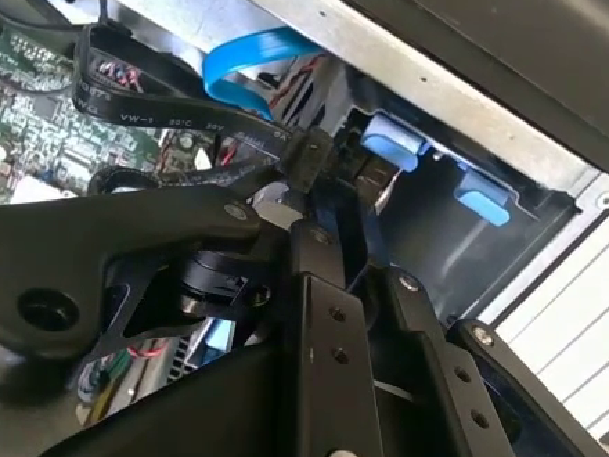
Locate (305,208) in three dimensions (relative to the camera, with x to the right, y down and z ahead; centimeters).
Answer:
(0.0, -0.5, 14.8)

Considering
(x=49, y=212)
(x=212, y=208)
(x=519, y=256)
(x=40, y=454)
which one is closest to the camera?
(x=40, y=454)

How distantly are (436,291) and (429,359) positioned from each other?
11.2 centimetres

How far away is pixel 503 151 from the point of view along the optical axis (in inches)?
5.45

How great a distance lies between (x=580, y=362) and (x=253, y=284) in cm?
36.6

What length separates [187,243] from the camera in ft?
0.34

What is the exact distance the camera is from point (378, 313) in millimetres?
121

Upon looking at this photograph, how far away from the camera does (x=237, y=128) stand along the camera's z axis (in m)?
0.14

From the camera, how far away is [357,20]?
0.12m

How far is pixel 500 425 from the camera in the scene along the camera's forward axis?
8.9cm

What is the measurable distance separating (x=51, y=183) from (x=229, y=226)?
0.787ft

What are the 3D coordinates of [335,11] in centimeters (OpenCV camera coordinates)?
(0.7, -4.9, 12.2)

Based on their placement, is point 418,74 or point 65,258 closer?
point 65,258

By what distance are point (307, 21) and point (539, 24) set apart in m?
0.05

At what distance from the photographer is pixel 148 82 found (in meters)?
0.28

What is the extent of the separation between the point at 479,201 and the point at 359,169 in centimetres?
3.6

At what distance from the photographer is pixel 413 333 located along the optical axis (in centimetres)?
10.7

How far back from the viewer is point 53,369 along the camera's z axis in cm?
6.7

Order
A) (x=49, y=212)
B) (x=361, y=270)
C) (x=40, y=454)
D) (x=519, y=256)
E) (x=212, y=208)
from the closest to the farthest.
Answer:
1. (x=40, y=454)
2. (x=49, y=212)
3. (x=212, y=208)
4. (x=361, y=270)
5. (x=519, y=256)

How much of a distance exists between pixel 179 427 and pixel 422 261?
16.6 centimetres

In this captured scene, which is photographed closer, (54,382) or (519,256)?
(54,382)

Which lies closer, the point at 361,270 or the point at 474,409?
the point at 474,409

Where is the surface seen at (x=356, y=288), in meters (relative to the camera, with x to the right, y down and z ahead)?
(0.013, 0.015, 0.133)
